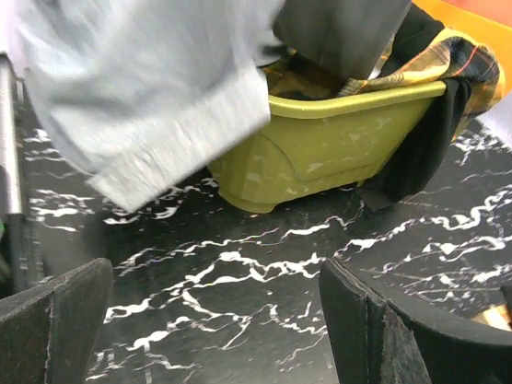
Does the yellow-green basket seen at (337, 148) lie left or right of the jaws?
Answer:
right
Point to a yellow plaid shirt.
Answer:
(442, 60)
